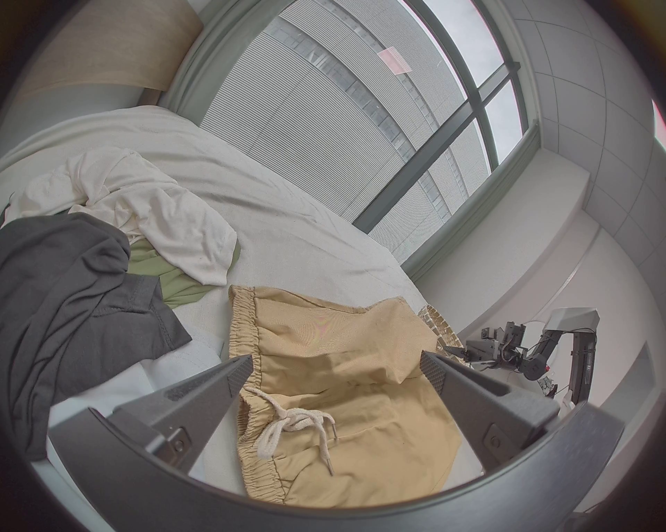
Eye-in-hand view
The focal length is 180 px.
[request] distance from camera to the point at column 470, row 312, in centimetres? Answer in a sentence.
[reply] As far as I can tell, the point at column 470, row 312 is 156.3 centimetres from the camera.
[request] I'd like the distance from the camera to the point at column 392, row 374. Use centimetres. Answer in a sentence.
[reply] Looking through the camera, the point at column 392, row 374 is about 25.2 centimetres away.
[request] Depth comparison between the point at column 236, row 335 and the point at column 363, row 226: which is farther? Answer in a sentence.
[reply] Depth comparison of the point at column 236, row 335 and the point at column 363, row 226: the farther is the point at column 363, row 226.
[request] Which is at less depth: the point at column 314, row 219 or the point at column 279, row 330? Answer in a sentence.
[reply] Measured from the camera, the closer of the point at column 314, row 219 and the point at column 279, row 330 is the point at column 279, row 330.
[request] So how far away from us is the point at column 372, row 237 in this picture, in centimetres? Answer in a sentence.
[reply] The point at column 372, row 237 lies at roughly 154.6 centimetres from the camera.
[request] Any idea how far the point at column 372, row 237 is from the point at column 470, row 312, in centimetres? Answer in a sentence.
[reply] The point at column 372, row 237 and the point at column 470, row 312 sit about 132.0 centimetres from each other.
